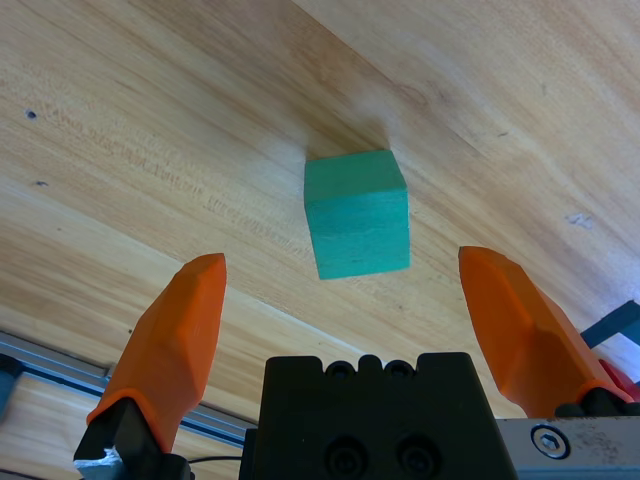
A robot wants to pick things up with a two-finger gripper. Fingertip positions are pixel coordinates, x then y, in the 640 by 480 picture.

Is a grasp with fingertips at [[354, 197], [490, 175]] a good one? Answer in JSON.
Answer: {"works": false, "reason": "finger_hits_object"}

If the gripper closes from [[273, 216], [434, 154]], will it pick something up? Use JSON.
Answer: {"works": true}

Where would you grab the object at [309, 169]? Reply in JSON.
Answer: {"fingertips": [[288, 212], [421, 191]]}

